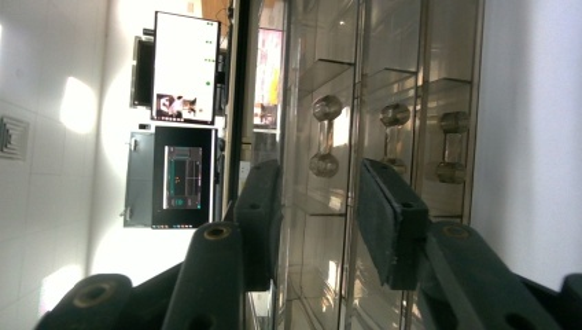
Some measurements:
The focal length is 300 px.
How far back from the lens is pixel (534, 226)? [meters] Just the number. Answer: 0.127
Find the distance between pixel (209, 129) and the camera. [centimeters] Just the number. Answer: 159.0
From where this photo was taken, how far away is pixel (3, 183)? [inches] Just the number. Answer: 88.0
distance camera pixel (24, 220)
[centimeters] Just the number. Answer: 242.9
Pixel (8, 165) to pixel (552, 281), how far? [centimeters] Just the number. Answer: 312.8
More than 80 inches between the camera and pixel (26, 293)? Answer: yes
